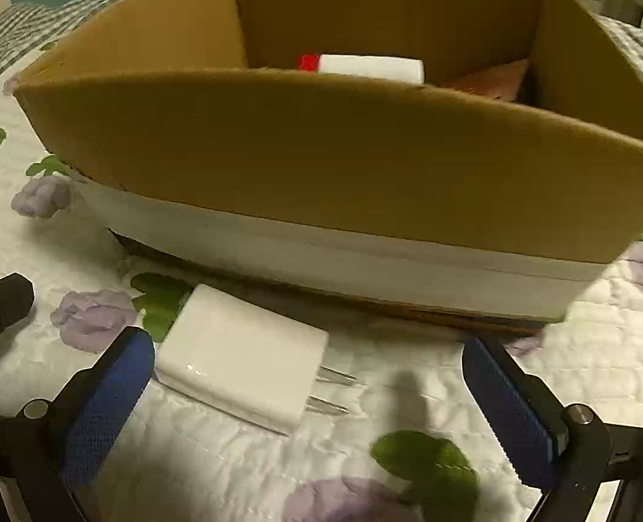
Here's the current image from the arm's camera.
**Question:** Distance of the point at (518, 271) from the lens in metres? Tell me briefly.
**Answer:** Estimated at 0.100 m.

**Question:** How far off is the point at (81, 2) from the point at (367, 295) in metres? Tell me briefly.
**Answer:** Somewhere around 0.739 m.

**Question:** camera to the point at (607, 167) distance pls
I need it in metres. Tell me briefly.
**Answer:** Estimated at 0.063 m.

